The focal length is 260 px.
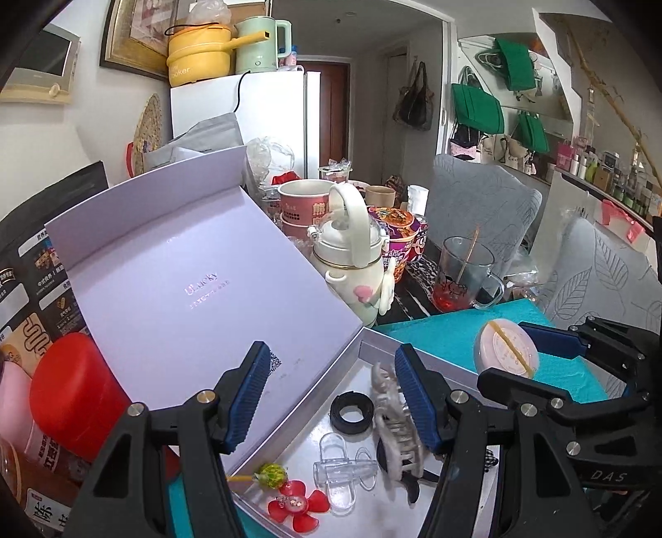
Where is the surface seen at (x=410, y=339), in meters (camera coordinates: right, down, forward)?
(0.108, 0.079, 0.322)

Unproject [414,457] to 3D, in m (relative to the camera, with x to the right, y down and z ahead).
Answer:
(0.074, 0.155, 0.174)

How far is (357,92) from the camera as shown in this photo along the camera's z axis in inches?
110.69

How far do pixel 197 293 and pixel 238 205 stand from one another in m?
0.116

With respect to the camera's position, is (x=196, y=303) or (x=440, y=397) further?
(x=196, y=303)

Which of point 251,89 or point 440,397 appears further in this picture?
point 251,89

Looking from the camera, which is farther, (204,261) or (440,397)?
(204,261)

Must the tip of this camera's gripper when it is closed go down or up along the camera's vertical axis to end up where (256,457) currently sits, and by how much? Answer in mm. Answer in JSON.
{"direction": "down", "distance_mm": 108}

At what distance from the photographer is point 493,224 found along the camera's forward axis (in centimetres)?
61.0

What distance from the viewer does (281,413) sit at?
0.185 m

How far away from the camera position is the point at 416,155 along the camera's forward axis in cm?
192.1

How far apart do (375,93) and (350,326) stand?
3.271 metres

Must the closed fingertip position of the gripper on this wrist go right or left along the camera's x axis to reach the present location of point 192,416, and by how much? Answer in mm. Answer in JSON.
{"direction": "left", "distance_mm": 42}

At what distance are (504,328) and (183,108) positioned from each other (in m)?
0.937

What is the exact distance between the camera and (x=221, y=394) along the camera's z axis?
77 millimetres

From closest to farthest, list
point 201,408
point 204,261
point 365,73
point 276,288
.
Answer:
point 201,408 → point 204,261 → point 276,288 → point 365,73

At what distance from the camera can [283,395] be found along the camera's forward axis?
0.634 ft

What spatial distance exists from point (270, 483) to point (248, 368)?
0.162 metres

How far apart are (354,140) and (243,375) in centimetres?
380.3

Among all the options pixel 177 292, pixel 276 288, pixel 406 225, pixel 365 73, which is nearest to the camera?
pixel 177 292

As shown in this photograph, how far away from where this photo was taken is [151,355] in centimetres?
15.3

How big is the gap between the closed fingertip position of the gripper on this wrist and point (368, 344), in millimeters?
162

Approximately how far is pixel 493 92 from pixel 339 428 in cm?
241.1

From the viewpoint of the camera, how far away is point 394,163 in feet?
8.077

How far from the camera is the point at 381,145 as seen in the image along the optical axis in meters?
2.719

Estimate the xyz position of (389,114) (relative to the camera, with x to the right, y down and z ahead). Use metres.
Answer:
(0.677, -1.883, 2.380)

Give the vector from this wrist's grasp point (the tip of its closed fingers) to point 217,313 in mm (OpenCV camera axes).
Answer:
(-94, -7, 67)
